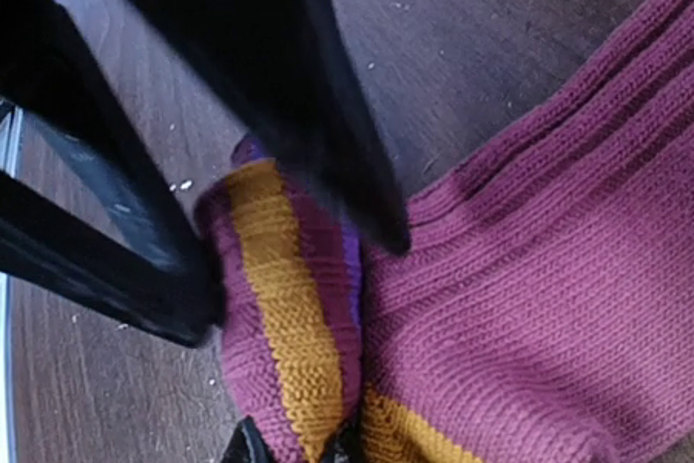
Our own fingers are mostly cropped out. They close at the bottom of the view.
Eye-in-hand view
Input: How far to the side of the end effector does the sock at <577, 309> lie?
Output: right 0.048 m
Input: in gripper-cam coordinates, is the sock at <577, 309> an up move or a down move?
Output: up
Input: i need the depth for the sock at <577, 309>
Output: 0.079 m
